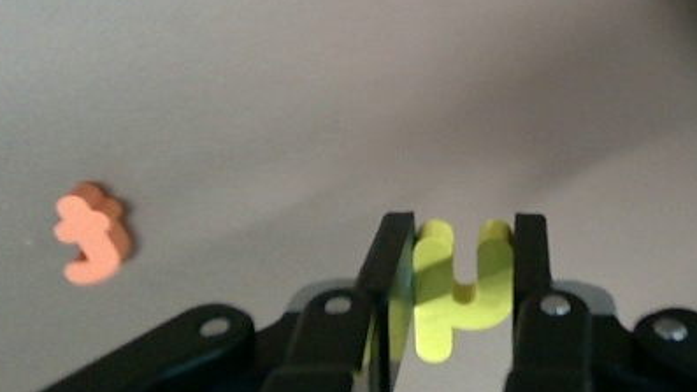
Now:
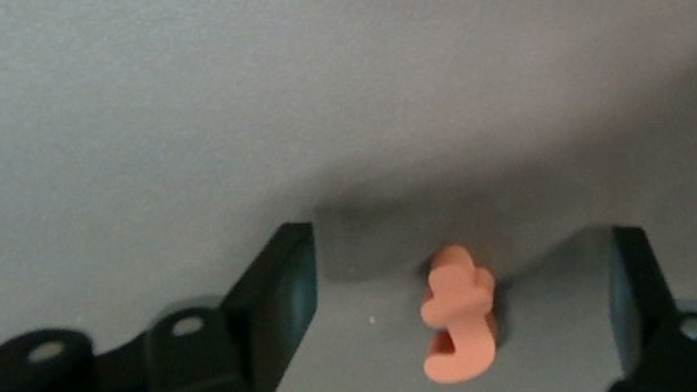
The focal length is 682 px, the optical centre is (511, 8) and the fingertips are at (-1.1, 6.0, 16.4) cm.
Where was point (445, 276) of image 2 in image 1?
[69, 205]
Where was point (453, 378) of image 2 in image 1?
[89, 282]
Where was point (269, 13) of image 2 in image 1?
out of view
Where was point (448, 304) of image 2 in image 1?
[76, 226]
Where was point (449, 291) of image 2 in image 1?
[75, 215]
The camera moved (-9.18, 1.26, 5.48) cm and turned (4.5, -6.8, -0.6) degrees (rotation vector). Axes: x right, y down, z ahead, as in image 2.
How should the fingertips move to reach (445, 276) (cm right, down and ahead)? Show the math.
Same point in image 1: (69, 205)
Lens distortion: small
Without the rotation = (69, 205) rotated by (-4.5, 6.8, 0.6) degrees = (165, 245)
Disparity in x = 165 - 445 = -280 px
Pixels from centre = 165 - 511 = -346 px
Depth = (focal length * move right - pixels from centre * move ahead) / disparity = (682 * (-9.18) - (-346) * 5.48) / (-280) = (-6260.76 - (-1896.08)) / (-280) = -4364.68 / (-280) = 15.6 cm
Right of the camera = (x - centre x) * depth / focal length = (445 - 511) * 15.6 / 682 = -1.5 cm
Down from the camera = (y - centre y) * depth / focal length = (276 - 8) * 15.6 / 682 = 6.1 cm
From the fingertips = (right, down, depth) - fingertips = (-1.5, 6.1, 15.6) - (-1.1, 6.0, 16.4) = (-0.4, 0.1, -0.8) cm
If I closed now, would that point be between the fingertips? yes
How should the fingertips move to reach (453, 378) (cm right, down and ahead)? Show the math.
Same point in image 1: (89, 282)
Lens distortion: small
Without the rotation = (89, 282) rotated by (-4.5, 6.8, 0.6) degrees = (179, 322)
Disparity in x = 179 - 453 = -274 px
Pixels from centre = 179 - 511 = -332 px
Depth = (focal length * move right - pixels from centre * move ahead) / disparity = (682 * (-9.18) - (-332) * 5.48) / (-274) = (-6260.76 - (-1819.36)) / (-274) = -4441.4 / (-274) = 16.2 cm
Right of the camera = (x - centre x) * depth / focal length = (453 - 511) * 16.2 / 682 = -1.4 cm
Down from the camera = (y - centre y) * depth / focal length = (378 - 8) * 16.2 / 682 = 8.8 cm
From the fingertips = (right, down, depth) - fingertips = (-1.4, 8.8, 16.2) - (-1.1, 6.0, 16.4) = (-0.3, 2.8, -0.2) cm
If I closed now, would that point be between the fingertips? no
